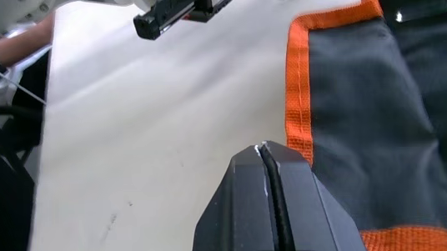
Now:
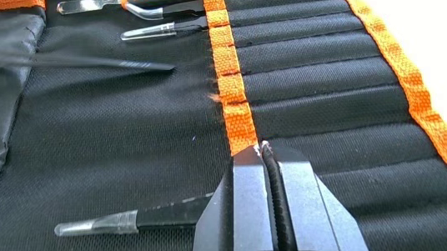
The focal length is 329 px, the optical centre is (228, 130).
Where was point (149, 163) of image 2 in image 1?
out of view
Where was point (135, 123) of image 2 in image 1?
out of view
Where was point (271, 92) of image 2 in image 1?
out of view
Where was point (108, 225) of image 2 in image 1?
out of view
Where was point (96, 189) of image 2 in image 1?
out of view
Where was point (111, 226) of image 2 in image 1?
out of view
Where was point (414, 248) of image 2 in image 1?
out of view
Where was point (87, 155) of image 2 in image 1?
out of view
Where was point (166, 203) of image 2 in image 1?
out of view
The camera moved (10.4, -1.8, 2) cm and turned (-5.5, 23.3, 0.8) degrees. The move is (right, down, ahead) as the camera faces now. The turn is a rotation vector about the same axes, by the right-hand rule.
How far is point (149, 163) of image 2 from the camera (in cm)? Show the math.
Same point in image 1: out of view, so can't triangulate
Depth by eye ≈ 12.2 cm
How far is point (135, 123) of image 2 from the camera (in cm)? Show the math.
Same point in image 1: out of view, so can't triangulate
Depth by eye ≈ 13.0 cm
